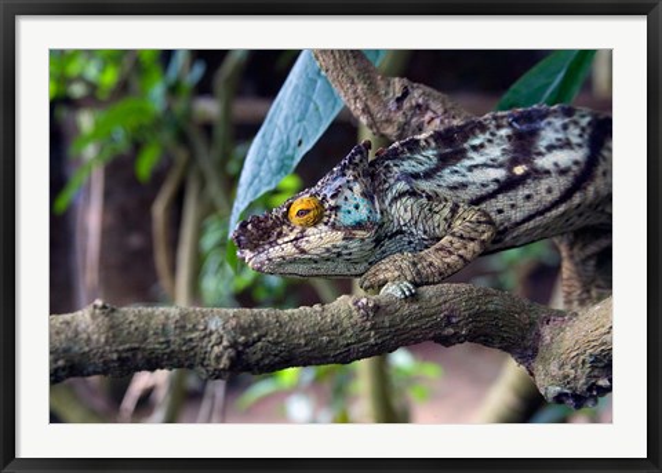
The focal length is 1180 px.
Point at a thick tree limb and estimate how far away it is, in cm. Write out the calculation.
Pixel: (339, 338)
Edge pixels: (50, 334), (608, 338)
Span in the image = √((608 − 50)² + (338 − 334)²) = 558 px
True span ≈ 22.9 cm
Distance from the camera = focal length × true span / span in the image = 1180 × 22.9 / 558 = 48.4 cm
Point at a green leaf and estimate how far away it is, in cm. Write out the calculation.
Pixel: (290, 128)
Edge pixels: (231, 228), (364, 51)
Span in the image = √((364 − 231)² + (228 − 51)²) = 221 px
True span ≈ 12.2 cm
Distance from the camera = focal length × true span / span in the image = 1180 × 12.2 / 221 = 65.1 cm
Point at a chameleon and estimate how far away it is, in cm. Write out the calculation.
Pixel: (442, 202)
Edge pixels: (237, 254), (610, 152)
Span in the image = √((610 − 237)² + (254 − 152)²) = 387 px
True span ≈ 19.5 cm
Distance from the camera = focal length × true span / span in the image = 1180 × 19.5 / 387 = 59.5 cm
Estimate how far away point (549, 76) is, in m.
0.687
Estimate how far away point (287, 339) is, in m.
0.471
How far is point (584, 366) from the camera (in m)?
0.547
